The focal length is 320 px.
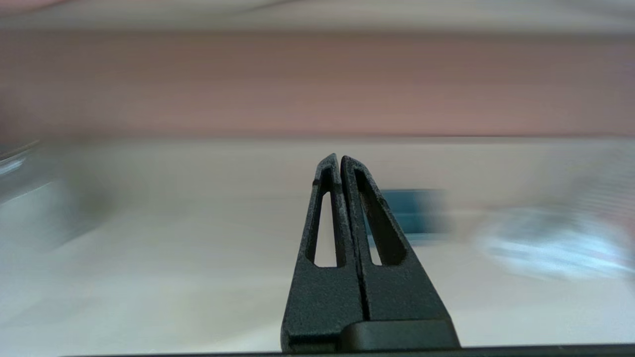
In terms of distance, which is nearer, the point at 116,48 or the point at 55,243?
the point at 116,48

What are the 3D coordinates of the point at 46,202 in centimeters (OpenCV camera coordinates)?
(-26.3, 2.1, 30.3)

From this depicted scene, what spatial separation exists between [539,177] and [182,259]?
42.9cm

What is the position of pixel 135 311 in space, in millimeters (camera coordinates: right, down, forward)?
(-184, 131, 315)

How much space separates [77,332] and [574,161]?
0.589 metres

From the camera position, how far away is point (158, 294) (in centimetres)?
30.4

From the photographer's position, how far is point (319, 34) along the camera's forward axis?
0.263 m

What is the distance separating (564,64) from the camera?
0.934ft

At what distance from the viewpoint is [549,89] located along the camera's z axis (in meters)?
0.306

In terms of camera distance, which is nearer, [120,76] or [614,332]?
[120,76]

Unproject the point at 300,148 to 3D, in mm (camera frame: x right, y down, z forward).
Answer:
(-19, -34, 336)

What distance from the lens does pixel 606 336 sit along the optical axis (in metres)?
0.356

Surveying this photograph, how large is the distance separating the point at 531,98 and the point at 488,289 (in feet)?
0.735

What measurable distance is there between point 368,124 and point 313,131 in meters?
0.058

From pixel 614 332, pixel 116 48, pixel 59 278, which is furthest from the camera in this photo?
pixel 614 332

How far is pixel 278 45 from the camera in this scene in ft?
0.864

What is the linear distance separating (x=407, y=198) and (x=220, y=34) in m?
0.282

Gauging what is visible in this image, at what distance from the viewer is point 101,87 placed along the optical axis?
287mm

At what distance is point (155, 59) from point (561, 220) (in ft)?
1.730

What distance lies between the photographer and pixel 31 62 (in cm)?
26.7

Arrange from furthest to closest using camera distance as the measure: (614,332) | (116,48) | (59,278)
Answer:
(614,332)
(59,278)
(116,48)

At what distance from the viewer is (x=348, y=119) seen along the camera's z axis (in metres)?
0.324

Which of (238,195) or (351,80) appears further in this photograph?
(238,195)
